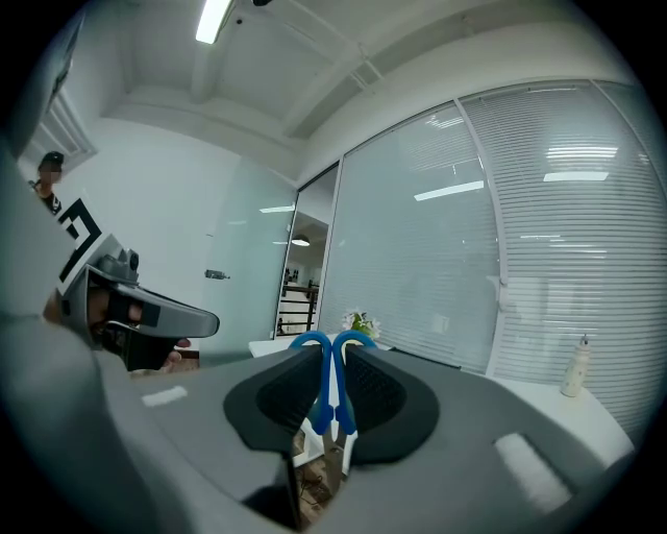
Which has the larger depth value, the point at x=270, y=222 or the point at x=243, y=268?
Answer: the point at x=270, y=222
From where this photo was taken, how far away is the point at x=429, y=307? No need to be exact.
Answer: approximately 68 centimeters
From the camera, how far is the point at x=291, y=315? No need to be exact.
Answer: approximately 285 centimeters
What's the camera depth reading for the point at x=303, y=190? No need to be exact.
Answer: approximately 214 centimeters
